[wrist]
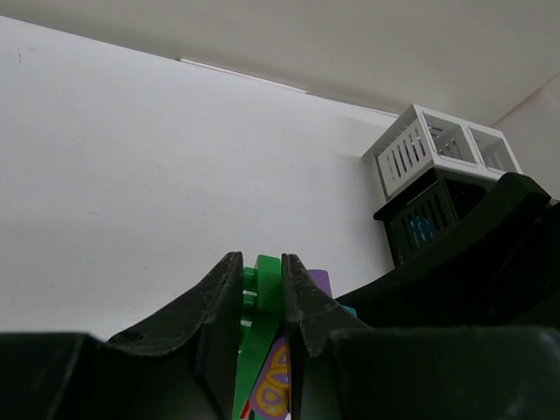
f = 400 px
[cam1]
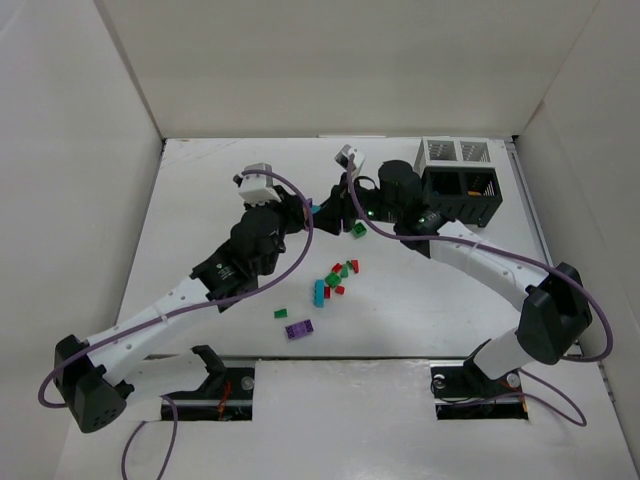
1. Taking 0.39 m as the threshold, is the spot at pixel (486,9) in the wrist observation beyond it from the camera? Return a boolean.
True
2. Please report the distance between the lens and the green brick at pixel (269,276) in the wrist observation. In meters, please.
~0.143 m
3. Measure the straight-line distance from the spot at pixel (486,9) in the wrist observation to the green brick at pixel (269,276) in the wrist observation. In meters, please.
~0.666 m
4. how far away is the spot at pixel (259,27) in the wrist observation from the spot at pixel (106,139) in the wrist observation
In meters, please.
~0.289 m
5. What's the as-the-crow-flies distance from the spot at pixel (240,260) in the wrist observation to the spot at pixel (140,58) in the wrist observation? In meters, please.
~0.520 m
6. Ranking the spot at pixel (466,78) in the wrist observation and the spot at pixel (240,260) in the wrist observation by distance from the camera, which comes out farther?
The spot at pixel (466,78) in the wrist observation
